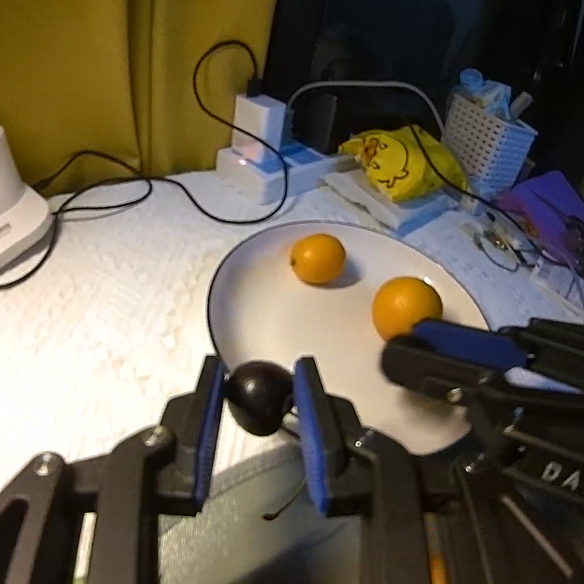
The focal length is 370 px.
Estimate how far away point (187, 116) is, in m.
0.30
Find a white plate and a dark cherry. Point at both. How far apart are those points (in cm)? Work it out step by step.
White plate: pixel (254, 263), depth ≈ 22.9 cm
Dark cherry: pixel (260, 396), depth ≈ 11.2 cm
Offset across the image ≈ 4.7 cm
Depth offset = 22.9 - 11.2 = 11.7 cm
Straight-line distance = √(offset across the image² + depth offset²) = √(4.7² + 11.7²) = 12.6 cm
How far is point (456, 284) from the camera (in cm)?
23.0
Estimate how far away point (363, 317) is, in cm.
22.6
